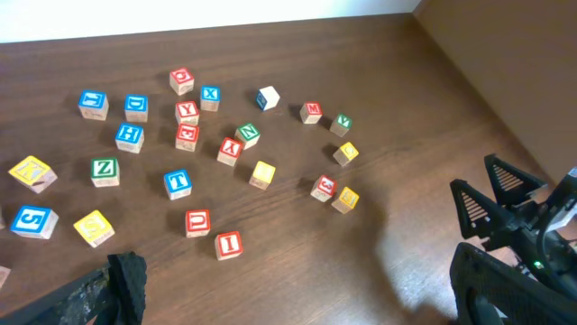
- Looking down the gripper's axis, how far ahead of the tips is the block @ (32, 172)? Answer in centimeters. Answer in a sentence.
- Moving straight along its axis, the tool tip reaches the level of the block @ (32, 172) after 24.7 cm.
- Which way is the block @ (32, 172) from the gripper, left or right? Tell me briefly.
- The block @ (32, 172) lies to the gripper's left.
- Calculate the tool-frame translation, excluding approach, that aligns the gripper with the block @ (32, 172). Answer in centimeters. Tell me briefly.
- Go 31.8 cm to the left and 9.7 cm down.
